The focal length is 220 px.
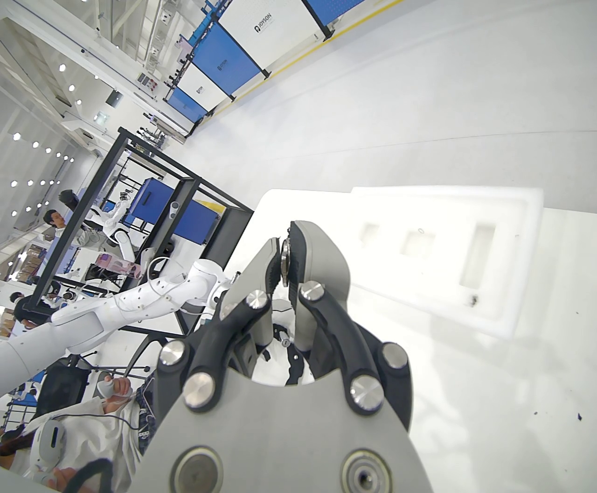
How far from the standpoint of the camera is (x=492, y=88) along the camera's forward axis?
1.01 meters

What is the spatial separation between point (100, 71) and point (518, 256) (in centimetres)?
560.2

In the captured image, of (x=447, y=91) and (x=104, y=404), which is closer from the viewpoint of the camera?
(x=104, y=404)

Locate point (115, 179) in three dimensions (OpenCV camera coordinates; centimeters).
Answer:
(-320.2, -104.3, 398.4)

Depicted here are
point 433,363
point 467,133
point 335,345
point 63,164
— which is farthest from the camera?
point 63,164

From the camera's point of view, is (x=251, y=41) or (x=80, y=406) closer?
(x=80, y=406)

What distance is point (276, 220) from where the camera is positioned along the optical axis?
0.71 meters

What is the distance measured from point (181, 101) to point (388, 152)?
16.855 ft

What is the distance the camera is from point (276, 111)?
2704mm

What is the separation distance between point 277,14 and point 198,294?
11.446 feet

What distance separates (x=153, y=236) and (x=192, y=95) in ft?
15.06

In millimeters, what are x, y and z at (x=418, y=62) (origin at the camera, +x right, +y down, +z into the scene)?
(883, -1194, 1426)

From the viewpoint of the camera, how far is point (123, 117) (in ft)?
16.49

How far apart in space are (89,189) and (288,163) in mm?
1465

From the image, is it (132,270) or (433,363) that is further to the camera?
(132,270)

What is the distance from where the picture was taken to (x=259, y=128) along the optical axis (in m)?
2.86

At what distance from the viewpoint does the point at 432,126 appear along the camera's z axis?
1.17 meters

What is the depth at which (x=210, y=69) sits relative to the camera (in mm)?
3714

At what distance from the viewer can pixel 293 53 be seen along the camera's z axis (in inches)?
121.68

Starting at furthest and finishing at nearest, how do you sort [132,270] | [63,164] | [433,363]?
[63,164]
[132,270]
[433,363]

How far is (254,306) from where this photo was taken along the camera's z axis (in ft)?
0.27

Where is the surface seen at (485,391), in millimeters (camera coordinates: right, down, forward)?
(252, 199, 258)

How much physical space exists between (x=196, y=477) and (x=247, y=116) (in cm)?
385.1
